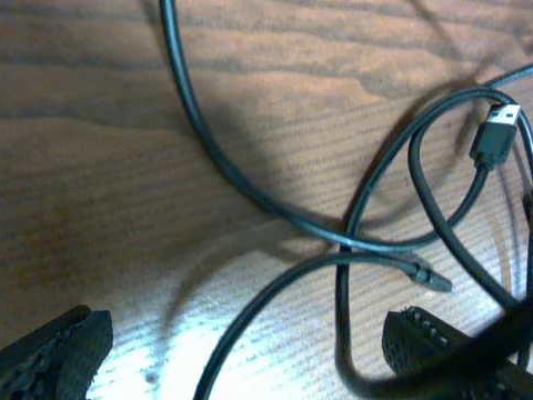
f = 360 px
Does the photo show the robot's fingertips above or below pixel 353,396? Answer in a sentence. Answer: The robot's fingertips appear above pixel 353,396 in the photo.
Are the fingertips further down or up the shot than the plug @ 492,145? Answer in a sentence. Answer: In the shot, the fingertips appear further down.
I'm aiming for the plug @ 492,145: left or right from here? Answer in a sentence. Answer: The lateral correction needed for the plug @ 492,145 is to the right.
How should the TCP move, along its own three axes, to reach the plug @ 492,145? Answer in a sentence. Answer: The gripper should go 115 mm to the right, 22 mm up and 92 mm forward.
